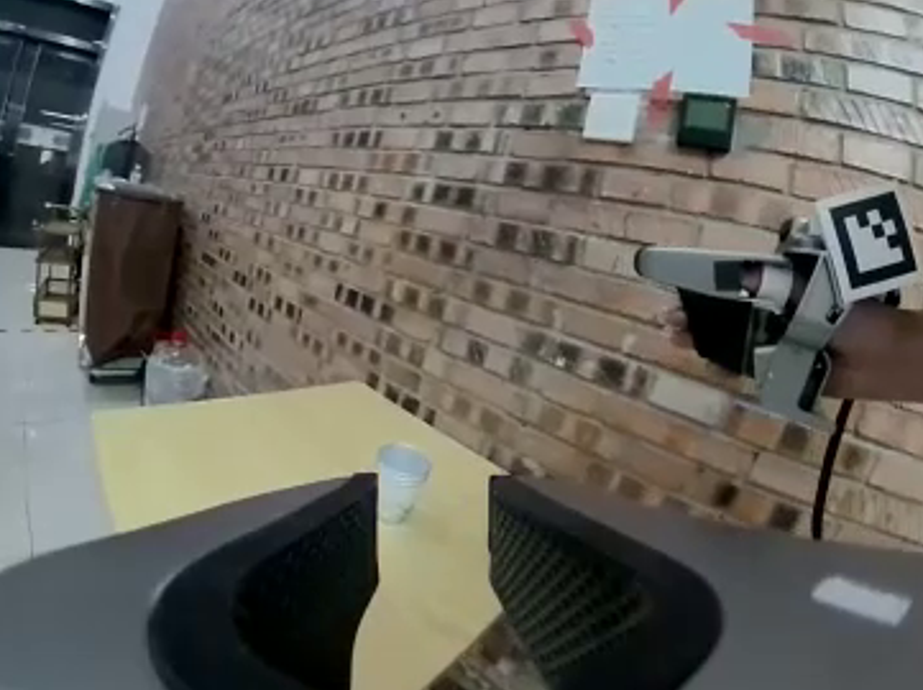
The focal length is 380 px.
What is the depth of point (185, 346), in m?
1.526
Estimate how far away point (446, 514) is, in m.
0.539
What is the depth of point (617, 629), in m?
0.051
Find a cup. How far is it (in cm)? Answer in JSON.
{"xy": [397, 499], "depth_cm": 46.4}
